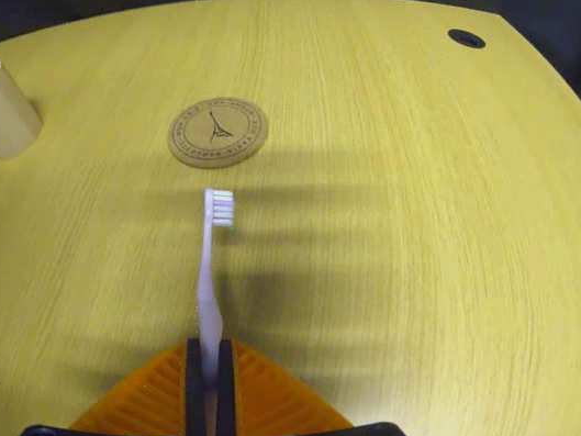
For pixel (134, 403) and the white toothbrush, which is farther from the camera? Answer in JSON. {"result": "white toothbrush"}
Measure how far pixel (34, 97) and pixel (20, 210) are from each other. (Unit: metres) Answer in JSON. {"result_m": 0.219}
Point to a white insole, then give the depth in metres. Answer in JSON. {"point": null, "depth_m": null}
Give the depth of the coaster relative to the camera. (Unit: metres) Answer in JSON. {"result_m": 0.317}
